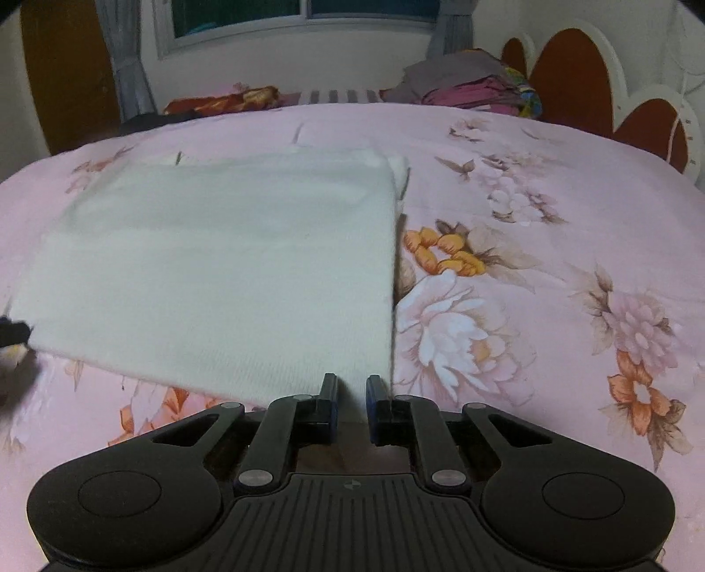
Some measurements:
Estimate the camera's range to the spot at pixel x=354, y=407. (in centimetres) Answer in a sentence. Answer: The spot at pixel x=354, y=407 is at a depth of 15.0 cm.
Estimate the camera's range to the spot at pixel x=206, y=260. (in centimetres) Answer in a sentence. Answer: The spot at pixel x=206, y=260 is at a depth of 22.4 cm.
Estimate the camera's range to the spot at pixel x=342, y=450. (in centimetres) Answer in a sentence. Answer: The spot at pixel x=342, y=450 is at a depth of 14.0 cm.
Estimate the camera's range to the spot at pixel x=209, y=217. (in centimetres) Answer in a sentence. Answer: The spot at pixel x=209, y=217 is at a depth of 26.0 cm.
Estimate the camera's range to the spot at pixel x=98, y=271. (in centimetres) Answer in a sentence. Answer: The spot at pixel x=98, y=271 is at a depth of 21.8 cm.
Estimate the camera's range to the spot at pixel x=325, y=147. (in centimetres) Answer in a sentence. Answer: The spot at pixel x=325, y=147 is at a depth of 35.3 cm.
